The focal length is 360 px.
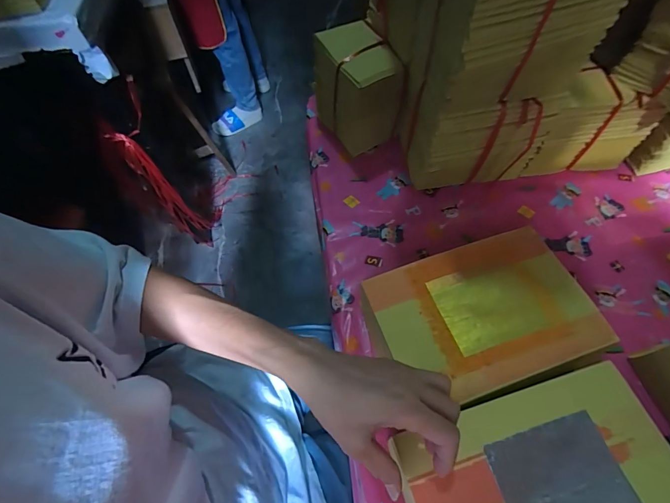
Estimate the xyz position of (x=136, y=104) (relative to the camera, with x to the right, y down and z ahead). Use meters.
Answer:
(-0.511, -0.377, 0.928)

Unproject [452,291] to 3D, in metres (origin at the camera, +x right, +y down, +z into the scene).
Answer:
(0.133, 0.045, 0.406)

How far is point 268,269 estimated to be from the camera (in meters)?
1.360

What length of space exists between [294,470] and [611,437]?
0.378m

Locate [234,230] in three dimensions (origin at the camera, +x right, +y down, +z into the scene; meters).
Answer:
(-0.398, -0.081, 1.418)

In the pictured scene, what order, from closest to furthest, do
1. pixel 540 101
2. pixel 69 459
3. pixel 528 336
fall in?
pixel 69 459
pixel 528 336
pixel 540 101

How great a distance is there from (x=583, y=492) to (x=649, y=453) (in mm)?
70

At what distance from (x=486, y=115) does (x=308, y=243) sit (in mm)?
985

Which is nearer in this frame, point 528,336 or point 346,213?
point 528,336

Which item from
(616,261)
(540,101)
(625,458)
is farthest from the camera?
(616,261)

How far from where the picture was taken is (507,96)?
40.6 centimetres

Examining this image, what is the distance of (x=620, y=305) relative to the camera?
1.481 ft

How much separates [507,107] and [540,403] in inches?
12.62

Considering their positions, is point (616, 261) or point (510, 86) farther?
point (616, 261)

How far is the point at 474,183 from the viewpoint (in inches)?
21.39

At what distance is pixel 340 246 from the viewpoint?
1.641ft

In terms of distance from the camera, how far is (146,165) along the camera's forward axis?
99.4 cm

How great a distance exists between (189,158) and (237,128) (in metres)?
0.348

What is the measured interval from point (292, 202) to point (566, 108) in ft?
3.654

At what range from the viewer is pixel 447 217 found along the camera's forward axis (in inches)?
20.45

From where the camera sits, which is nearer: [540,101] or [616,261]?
[540,101]

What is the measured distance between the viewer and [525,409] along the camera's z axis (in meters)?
0.325

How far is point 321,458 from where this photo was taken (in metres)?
0.535
